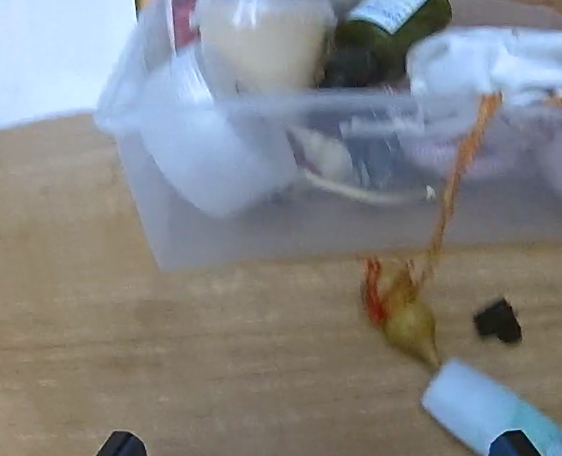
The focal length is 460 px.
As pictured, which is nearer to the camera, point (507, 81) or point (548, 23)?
point (507, 81)

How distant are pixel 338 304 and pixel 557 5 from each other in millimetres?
406

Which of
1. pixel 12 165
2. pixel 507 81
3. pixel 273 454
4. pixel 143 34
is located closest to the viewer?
pixel 273 454

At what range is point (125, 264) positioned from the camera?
0.591ft

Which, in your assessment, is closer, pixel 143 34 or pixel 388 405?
pixel 388 405

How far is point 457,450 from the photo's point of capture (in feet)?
0.41

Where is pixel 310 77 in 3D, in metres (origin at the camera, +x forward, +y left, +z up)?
(0.202, -0.012, 0.069)

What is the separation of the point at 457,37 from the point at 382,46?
0.05m

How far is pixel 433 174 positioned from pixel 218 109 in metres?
0.08

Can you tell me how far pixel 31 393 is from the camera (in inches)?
5.42

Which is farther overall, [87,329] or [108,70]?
[108,70]

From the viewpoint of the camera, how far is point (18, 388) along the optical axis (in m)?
0.14

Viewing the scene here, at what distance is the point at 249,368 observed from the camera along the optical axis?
0.482 ft

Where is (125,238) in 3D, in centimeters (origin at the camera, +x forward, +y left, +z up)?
(19.1, 6.7, -0.3)

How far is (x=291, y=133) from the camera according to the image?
135 mm

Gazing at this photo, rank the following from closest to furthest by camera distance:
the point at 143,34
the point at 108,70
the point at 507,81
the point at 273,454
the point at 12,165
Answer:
the point at 273,454
the point at 507,81
the point at 143,34
the point at 12,165
the point at 108,70

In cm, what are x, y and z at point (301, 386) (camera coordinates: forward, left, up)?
(14.2, -0.6, -5.1)

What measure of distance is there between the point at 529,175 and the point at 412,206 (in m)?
0.05

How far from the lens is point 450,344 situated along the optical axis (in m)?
0.15

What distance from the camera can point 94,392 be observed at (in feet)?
0.46

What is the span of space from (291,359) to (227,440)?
0.04 metres

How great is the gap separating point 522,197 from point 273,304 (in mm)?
109

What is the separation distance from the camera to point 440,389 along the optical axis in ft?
0.42
